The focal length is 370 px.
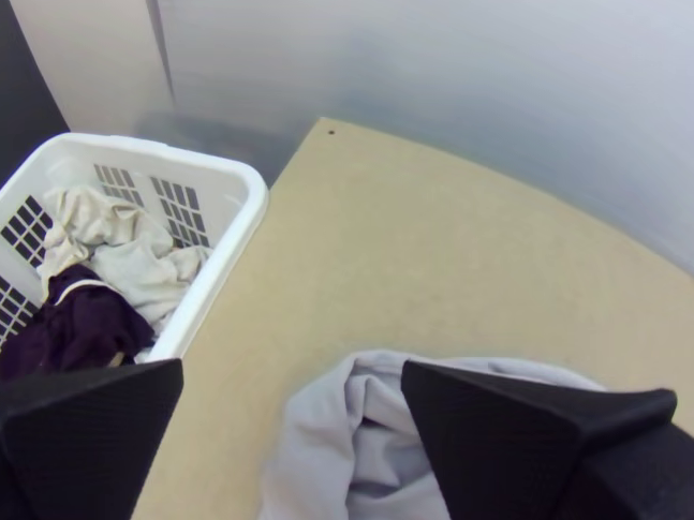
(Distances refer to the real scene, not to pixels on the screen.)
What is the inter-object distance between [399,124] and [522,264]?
0.313 meters

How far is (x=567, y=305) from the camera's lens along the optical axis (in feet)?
1.050

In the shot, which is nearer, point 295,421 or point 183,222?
point 295,421

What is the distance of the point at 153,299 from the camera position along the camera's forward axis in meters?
0.407

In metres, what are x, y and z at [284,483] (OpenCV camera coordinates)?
(-0.029, 0.115, 0.164)

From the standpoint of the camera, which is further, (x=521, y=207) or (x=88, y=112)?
(x=88, y=112)

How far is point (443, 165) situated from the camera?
407mm

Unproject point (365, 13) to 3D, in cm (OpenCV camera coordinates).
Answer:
(3.7, -33.3, 42.2)

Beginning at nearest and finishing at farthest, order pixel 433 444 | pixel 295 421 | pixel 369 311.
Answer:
pixel 433 444
pixel 295 421
pixel 369 311

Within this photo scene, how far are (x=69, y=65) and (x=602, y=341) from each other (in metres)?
1.185

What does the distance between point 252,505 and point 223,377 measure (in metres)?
0.100

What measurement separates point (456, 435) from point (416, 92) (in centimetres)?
51.2

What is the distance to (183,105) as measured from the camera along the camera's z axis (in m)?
0.678

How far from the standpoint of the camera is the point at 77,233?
0.426m

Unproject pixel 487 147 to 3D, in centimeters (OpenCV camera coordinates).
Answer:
(21.9, -17.1, 52.0)

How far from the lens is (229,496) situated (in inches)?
8.25

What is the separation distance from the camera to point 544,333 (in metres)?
0.301

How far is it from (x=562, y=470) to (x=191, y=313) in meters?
0.276

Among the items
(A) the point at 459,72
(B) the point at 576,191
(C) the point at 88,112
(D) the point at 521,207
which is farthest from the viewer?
(C) the point at 88,112

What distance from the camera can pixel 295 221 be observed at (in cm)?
34.5

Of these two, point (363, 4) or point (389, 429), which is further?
point (363, 4)

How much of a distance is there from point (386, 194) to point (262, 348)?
0.198m

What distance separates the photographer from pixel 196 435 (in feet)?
0.757
